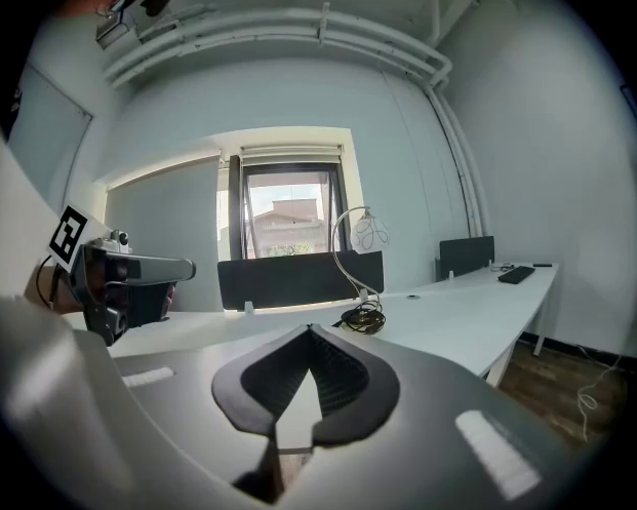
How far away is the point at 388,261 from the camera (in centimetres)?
84.7

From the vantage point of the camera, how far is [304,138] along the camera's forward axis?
869mm

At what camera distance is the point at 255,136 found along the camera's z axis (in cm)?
78.0

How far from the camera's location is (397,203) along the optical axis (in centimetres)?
86.5

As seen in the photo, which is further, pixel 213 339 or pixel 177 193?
pixel 177 193

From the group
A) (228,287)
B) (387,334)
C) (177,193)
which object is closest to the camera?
(387,334)

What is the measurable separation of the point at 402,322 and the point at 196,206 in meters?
1.220

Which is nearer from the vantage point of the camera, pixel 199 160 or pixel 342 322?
pixel 342 322

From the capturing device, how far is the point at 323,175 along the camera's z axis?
1.125 meters

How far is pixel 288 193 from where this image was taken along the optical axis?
107.5cm

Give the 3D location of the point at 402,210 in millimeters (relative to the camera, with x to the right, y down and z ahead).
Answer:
(523, -272, 873)

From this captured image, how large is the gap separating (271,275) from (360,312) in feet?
1.330

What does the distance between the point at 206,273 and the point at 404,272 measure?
3.931 feet

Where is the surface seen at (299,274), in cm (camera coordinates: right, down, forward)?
(-8.8, 8.8, 69.1)

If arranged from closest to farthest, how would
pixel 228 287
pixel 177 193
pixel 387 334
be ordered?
pixel 387 334
pixel 228 287
pixel 177 193

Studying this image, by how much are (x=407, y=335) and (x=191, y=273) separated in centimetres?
52.7

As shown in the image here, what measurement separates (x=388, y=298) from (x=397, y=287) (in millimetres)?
172

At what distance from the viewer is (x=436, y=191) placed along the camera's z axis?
0.947 meters

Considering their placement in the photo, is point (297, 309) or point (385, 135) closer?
point (297, 309)

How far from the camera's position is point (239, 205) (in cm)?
93.0

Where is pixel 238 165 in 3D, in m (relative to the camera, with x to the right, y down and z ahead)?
(-0.560, -0.622, 0.918)

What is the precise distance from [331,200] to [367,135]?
20.51 inches

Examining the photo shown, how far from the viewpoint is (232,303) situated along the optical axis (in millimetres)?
650
